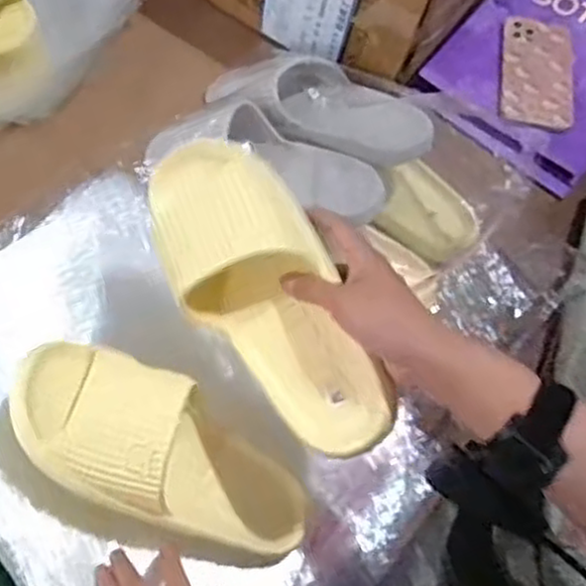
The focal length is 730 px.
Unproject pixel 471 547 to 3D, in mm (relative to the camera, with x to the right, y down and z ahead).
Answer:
(154, 225, 720)

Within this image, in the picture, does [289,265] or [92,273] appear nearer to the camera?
[289,265]

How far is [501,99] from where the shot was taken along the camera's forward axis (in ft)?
2.801

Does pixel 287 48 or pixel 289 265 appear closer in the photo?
pixel 289 265

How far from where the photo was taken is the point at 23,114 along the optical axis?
2.487ft

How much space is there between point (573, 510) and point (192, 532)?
274mm

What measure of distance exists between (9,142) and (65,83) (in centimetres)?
9.3

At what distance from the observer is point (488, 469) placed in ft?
1.608

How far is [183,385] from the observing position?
0.575 meters

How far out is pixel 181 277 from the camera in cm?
52.4

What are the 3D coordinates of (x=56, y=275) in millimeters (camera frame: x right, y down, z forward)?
(-228, -16, 676)

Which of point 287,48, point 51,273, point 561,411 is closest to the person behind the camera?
point 561,411

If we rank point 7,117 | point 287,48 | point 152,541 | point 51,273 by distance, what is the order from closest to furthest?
point 152,541 < point 51,273 < point 7,117 < point 287,48

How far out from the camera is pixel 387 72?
801mm

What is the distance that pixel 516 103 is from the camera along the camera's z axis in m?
0.851

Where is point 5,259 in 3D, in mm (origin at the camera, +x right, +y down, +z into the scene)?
(-277, -31, 669)

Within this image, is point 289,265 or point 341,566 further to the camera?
point 341,566

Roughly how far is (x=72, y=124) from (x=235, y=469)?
1.369 ft

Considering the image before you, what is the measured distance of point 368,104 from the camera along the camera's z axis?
2.442 feet

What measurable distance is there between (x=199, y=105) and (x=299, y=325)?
1.209ft

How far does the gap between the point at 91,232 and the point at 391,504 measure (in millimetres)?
370

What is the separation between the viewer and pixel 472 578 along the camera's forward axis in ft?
2.347

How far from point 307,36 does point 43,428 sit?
528mm
